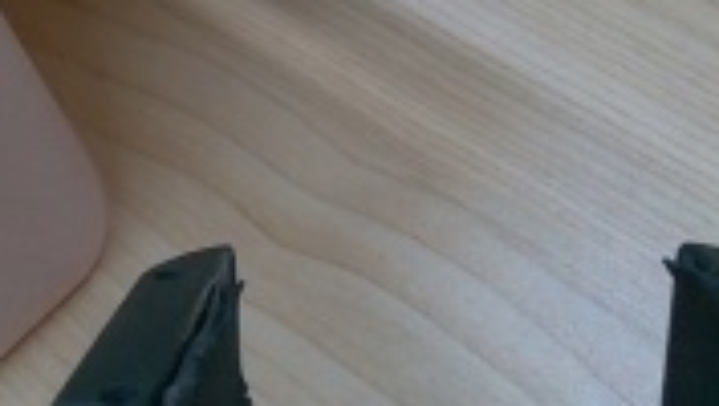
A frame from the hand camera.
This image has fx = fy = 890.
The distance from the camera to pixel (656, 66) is 8 in.
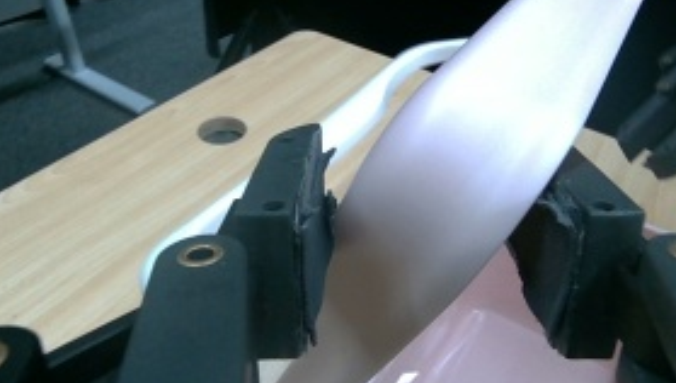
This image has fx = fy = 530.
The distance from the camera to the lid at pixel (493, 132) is 3 in.
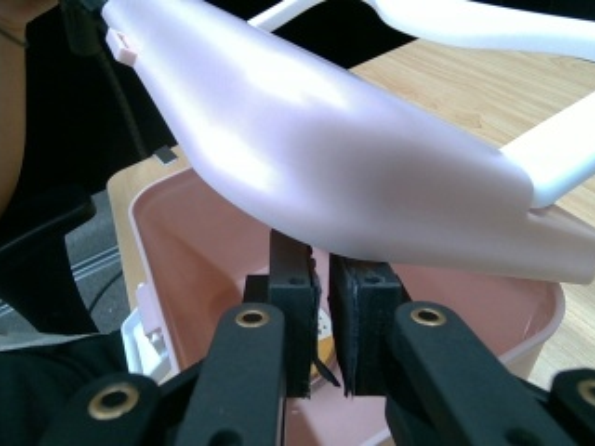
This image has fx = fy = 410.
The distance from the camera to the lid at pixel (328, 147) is 3 in.
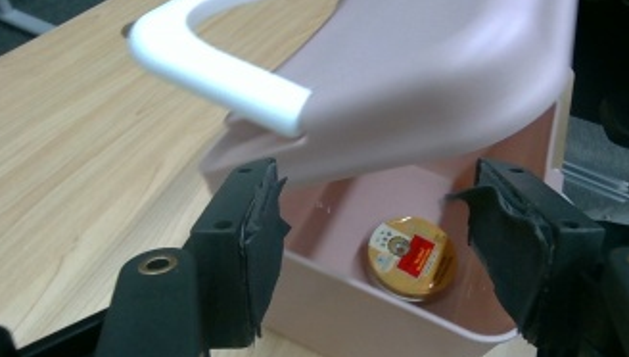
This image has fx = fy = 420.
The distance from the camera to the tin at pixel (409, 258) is 12 in.
